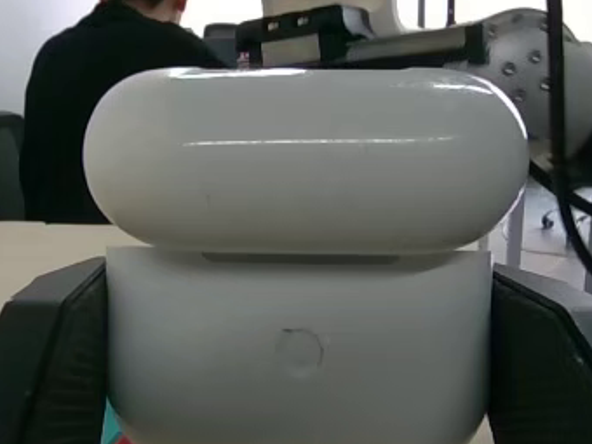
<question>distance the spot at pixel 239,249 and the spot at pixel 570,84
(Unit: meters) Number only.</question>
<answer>0.232</answer>
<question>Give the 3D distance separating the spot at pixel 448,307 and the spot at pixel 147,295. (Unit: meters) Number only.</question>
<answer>0.038</answer>
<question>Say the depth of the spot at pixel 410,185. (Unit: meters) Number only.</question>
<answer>0.081</answer>
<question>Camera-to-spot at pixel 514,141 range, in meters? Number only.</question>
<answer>0.085</answer>
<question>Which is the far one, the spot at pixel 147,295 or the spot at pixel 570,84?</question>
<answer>spot at pixel 570,84</answer>
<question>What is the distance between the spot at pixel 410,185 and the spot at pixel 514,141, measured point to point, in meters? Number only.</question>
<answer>0.014</answer>
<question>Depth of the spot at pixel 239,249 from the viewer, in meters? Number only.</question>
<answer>0.086</answer>
